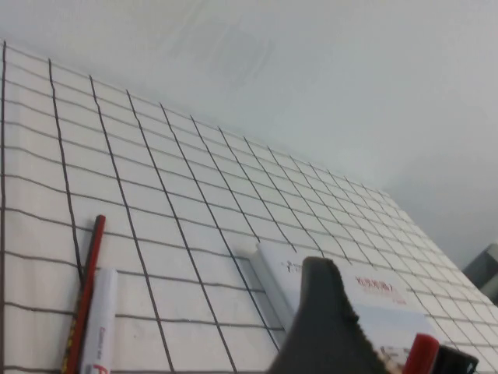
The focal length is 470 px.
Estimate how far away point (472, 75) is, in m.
0.822
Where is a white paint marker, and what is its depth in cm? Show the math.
Position in the image: (99, 339)
Edge pixels: (88, 319), (113, 323)
Apparent size = √((113 − 88)² + (323 − 319)²) = 25 px
Actual size ≈ 1.4 cm
Distance from the camera = focal length × actual size / apparent size = 470 × 1.4 / 25 = 26.3 cm
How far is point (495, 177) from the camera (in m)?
1.044
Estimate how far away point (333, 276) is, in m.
0.101
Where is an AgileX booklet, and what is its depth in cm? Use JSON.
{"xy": [391, 319], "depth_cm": 44.7}
